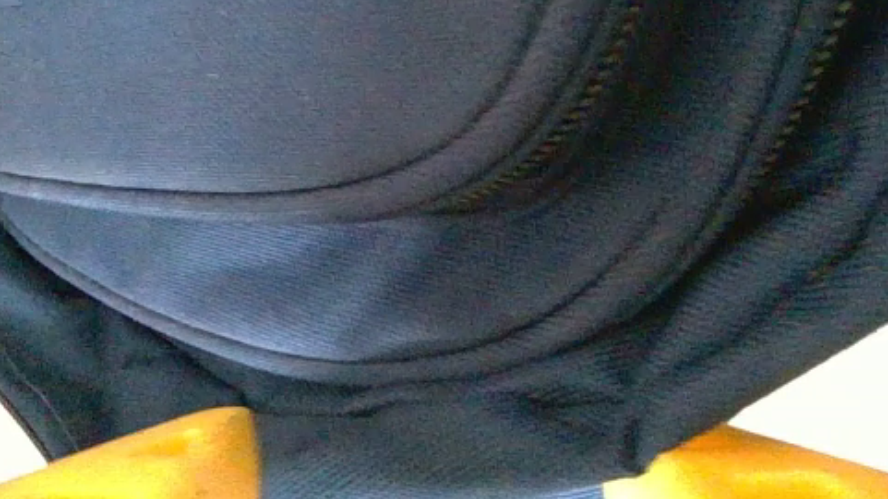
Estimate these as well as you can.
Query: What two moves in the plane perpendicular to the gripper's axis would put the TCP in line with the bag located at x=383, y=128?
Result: 0.6 centimeters to the left, 3.9 centimeters up
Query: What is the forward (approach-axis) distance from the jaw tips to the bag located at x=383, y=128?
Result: 1.0 centimeters
